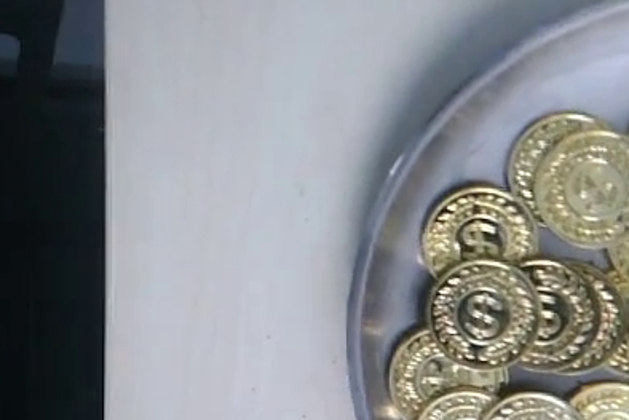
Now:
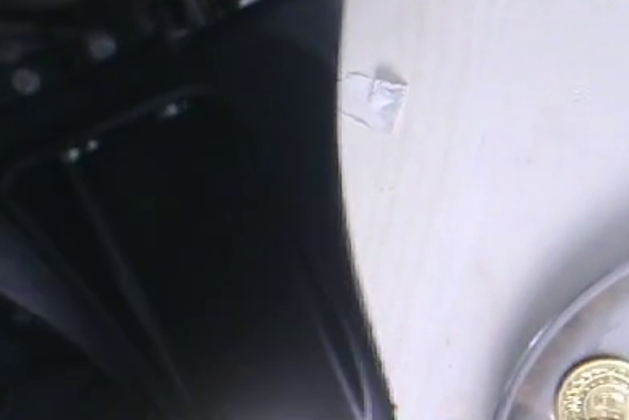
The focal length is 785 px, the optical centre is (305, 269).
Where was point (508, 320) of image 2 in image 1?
[363, 157]
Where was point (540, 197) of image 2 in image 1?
[384, 5]
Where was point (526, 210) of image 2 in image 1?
[370, 23]
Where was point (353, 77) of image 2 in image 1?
out of view
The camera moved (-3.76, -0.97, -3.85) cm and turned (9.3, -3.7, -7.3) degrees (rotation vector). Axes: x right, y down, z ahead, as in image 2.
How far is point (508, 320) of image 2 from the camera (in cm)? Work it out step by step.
Match in image 1: (363, 157)
Lens distortion: small
Without the rotation = (363, 157) rotated by (-9.3, 3.7, 7.3) degrees = (419, 296)
Disparity in x = 419 - 508 = -89 px
Pixels from centre = 419 - 305 = 114 px
Depth = (focal length · move right - pixels from centre · move ahead) / disparity = (785 · (-3.76) - 114 · (-3.85)) / (-89) = (-2951.6 - (-438.9)) / (-89) = -2512.7 / (-89) = 28.2 cm
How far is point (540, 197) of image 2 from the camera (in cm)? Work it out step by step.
Match in image 1: (384, 5)
Lens distortion: small
Without the rotation = (384, 5) rotated by (-9.3, 3.7, 7.3) degrees = (456, 153)
Disparity in x = 456 - 540 = -84 px
Pixels from centre = 456 - 305 = 151 px
Depth = (focal length · move right - pixels from centre · move ahead) / disparity = (785 · (-3.76) - 151 · (-3.85)) / (-84) = (-2951.6 - (-581.35)) / (-84) = -2370.25 / (-84) = 28.2 cm
